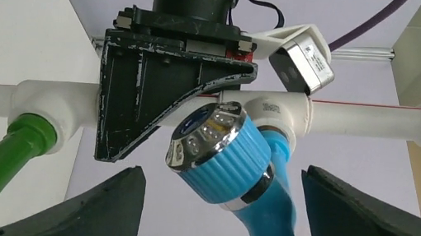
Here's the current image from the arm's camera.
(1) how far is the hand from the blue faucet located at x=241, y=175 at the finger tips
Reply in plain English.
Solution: Straight-line range from the fingertips to the blue faucet located at x=241, y=175: 2.5 cm.
